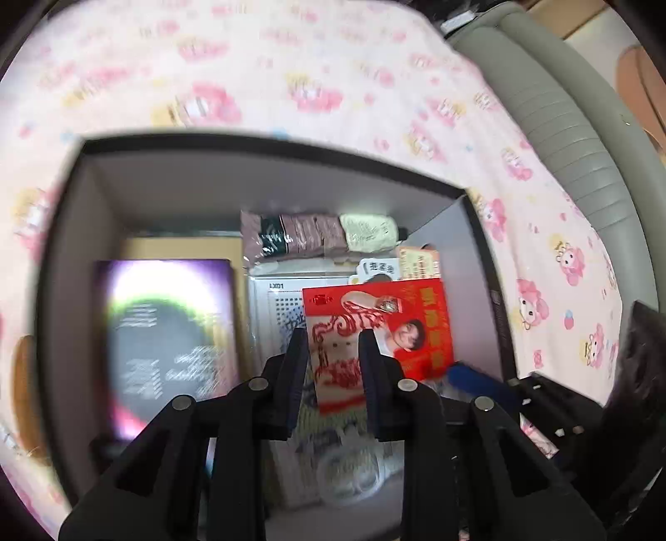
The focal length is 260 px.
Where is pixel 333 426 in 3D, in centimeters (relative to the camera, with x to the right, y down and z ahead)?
(0.2, 10.6, 15.3)

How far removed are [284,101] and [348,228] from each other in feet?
0.68

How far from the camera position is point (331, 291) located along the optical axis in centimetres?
17.8

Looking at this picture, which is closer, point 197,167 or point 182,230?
point 197,167

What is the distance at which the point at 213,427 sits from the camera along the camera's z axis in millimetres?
65

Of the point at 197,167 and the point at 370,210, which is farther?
the point at 370,210

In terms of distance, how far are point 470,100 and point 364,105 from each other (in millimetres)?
334

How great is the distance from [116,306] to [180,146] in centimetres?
10.7

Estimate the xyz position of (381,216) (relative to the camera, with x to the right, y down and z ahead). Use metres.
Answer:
(0.046, -0.051, 0.227)

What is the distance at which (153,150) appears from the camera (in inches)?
4.44

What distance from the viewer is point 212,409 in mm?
70

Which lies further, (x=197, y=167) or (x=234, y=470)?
(x=197, y=167)

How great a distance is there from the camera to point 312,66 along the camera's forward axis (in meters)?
0.32

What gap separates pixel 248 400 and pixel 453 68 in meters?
0.82

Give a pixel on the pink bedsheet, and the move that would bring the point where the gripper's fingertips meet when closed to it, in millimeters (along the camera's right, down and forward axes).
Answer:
(291, 75), offset (-58, -328, 165)

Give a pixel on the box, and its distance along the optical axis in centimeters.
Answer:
(287, 183), 17.5 centimeters

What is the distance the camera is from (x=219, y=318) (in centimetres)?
14.6

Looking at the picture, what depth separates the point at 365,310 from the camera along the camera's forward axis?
0.612ft

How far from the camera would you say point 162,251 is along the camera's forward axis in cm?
16.3
